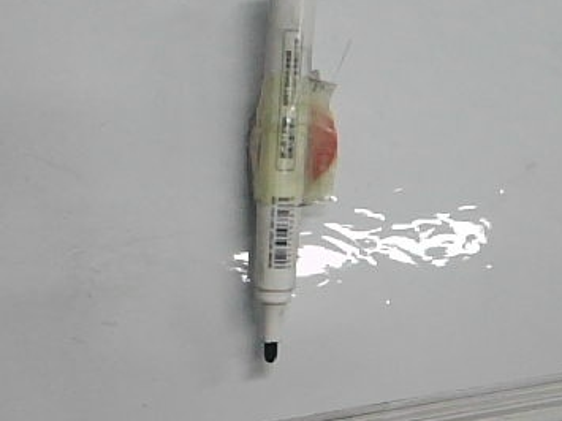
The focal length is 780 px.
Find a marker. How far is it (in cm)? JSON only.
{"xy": [282, 114], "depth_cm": 24.7}
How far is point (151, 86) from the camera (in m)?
0.266
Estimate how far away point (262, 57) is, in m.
0.270
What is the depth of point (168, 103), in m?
0.268
